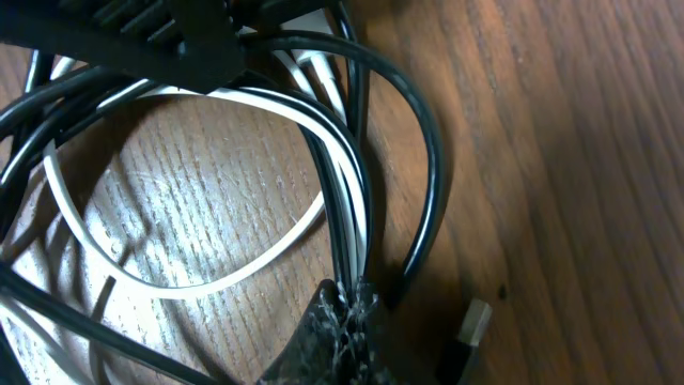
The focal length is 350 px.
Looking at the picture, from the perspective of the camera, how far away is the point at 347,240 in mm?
99

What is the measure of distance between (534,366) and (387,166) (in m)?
0.08

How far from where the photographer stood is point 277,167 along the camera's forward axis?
0.353ft

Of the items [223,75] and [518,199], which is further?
[518,199]

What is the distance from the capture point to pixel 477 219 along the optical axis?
10.8 centimetres

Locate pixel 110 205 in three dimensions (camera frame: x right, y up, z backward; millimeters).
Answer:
(-71, -5, -107)

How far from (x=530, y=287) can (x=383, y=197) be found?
0.177 feet

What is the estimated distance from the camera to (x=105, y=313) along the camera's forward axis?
0.349 feet

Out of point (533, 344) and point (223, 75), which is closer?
point (223, 75)

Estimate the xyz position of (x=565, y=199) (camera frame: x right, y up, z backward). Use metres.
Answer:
(0.071, -0.003, -0.108)

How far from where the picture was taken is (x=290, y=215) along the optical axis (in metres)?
0.11

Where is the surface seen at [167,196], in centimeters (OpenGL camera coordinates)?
(-5.3, -0.2, -10.7)

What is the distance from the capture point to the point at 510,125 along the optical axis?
0.356 feet

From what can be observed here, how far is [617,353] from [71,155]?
181mm

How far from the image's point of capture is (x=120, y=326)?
4.19 inches

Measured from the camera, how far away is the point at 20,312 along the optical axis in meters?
0.10

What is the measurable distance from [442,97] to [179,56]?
0.247ft

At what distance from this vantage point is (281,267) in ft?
0.35
